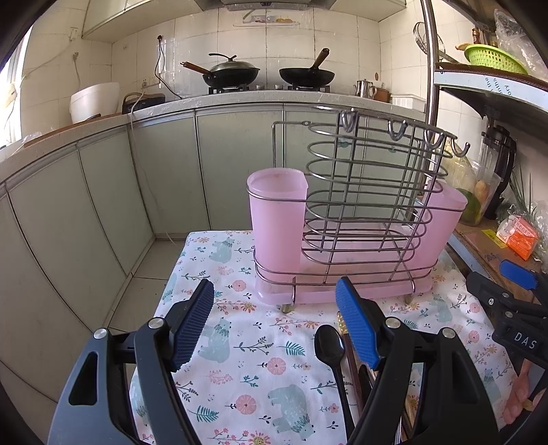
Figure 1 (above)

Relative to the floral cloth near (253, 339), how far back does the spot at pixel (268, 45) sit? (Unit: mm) 795 millimetres.
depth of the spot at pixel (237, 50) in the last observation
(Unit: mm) 1026 millimetres.
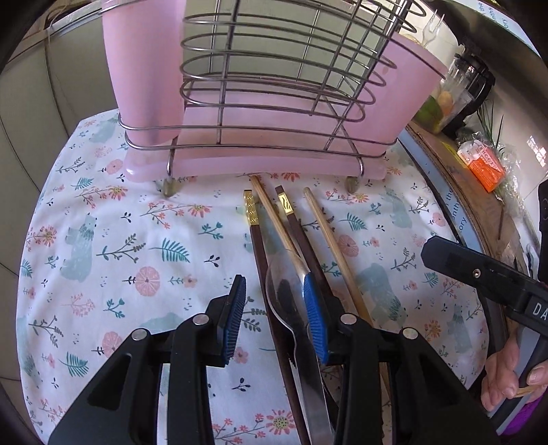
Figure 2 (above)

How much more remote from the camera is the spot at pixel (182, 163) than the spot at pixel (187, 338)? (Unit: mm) 80 millimetres.
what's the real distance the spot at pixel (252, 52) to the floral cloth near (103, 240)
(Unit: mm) 173 millimetres.
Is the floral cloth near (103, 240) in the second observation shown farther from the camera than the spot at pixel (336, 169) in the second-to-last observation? No.
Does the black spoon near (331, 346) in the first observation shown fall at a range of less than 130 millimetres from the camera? No.
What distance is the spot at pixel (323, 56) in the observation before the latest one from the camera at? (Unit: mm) 671 millimetres.
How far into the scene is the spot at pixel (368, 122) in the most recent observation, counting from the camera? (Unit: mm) 163 millimetres.
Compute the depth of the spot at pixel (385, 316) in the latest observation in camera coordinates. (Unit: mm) 146 millimetres.
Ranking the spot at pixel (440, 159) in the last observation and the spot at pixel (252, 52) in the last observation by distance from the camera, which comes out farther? The spot at pixel (440, 159) in the last observation.
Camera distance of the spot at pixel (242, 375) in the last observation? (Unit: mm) 108 millimetres.
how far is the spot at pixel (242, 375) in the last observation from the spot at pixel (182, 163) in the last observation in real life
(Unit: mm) 155 millimetres.
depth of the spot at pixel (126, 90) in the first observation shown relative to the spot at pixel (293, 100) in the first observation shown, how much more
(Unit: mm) 274 millimetres.
